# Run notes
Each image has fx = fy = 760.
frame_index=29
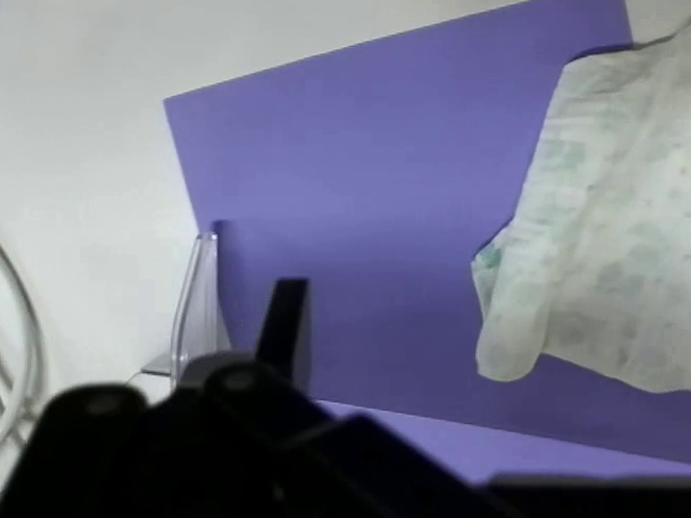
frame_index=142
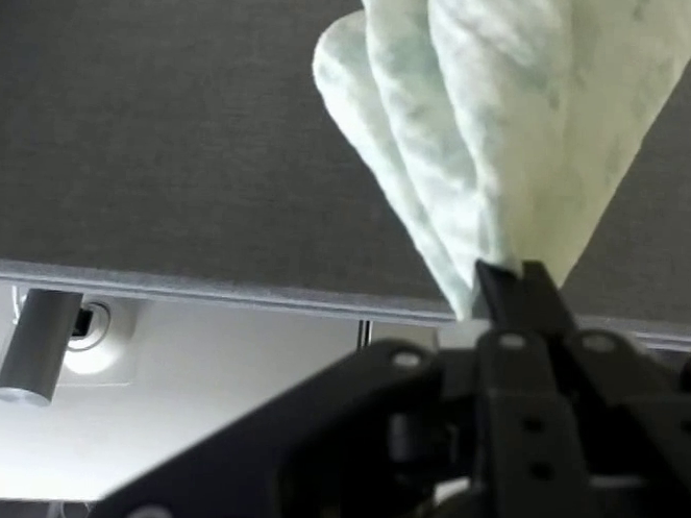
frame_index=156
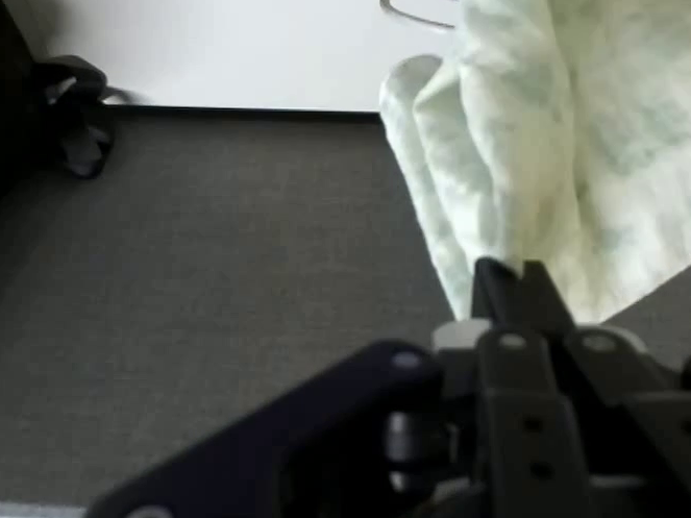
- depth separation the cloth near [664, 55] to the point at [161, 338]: 44.7 cm.
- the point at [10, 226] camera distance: 72.4 cm.
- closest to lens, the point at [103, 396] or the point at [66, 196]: The point at [103, 396].
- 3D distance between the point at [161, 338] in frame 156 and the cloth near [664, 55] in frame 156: 51.4 cm.
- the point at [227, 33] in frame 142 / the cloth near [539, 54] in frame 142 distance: 58.1 cm.
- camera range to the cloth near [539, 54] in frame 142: 17.1 cm.
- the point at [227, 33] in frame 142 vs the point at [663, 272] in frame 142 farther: The point at [227, 33] in frame 142.
